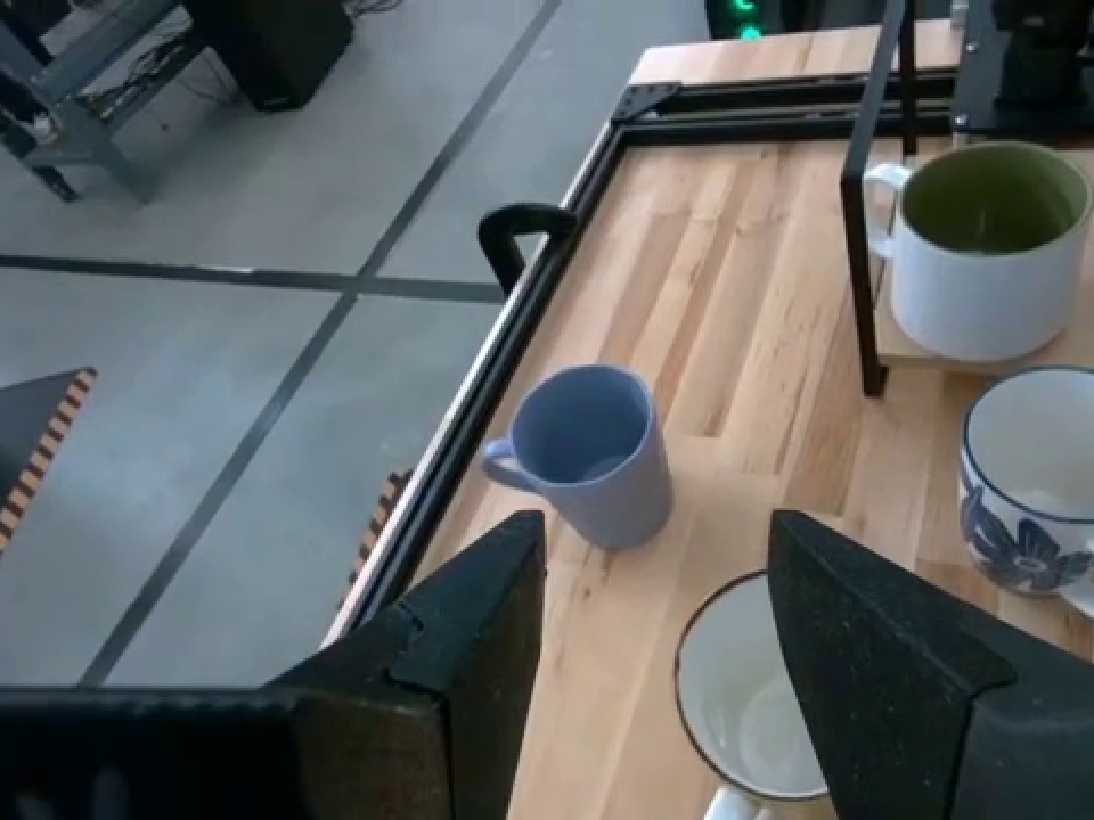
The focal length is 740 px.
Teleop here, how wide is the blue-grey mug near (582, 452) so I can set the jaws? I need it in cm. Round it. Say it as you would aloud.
eleven centimetres
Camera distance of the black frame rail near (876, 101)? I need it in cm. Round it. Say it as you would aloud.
forty centimetres
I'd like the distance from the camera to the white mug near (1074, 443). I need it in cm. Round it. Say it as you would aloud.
thirty-six centimetres
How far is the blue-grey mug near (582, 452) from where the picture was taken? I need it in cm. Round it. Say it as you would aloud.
forty-eight centimetres
